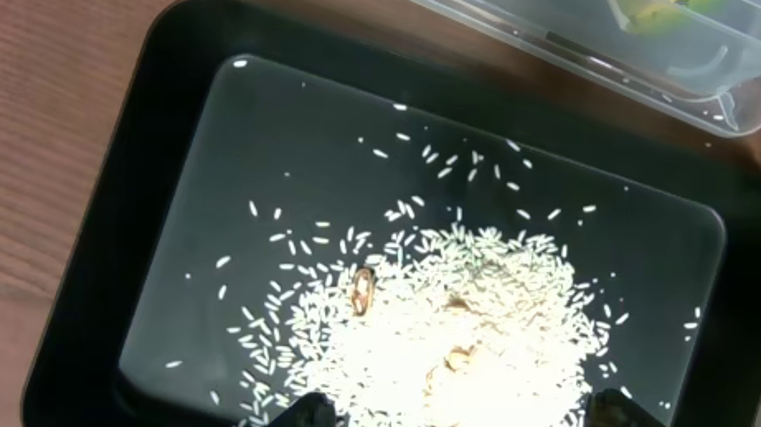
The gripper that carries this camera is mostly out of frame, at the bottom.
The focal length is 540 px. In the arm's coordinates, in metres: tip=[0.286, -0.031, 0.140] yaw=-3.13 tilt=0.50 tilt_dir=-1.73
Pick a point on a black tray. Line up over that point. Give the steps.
Black tray: at (695, 238)
Spot straight below the gripper: (423, 318)
Offset right in the image ≈ 0.127 m
Offset up in the image ≈ 0.038 m
Image right, in the arm's axes = (cos(yaw), sin(yaw)) = (cos(-3.13), sin(-3.13)) = (-1.000, -0.012)
Image up, in the arm's axes = (-sin(yaw), cos(yaw)) = (0.012, -1.000)
Move = offset right × image right + offset up × image up = 0.127 × (-1.000, -0.012) + 0.038 × (0.012, -1.000) = (-0.127, -0.040) m
New position = tip + move = (0.286, -0.031) + (-0.127, -0.040) = (0.159, -0.071) m
Length of the move = √((-0.127)² + (-0.040)²) = 0.133 m
Lined up to begin with (within 0.02 m)? 0.133 ≥ 0.02, so no
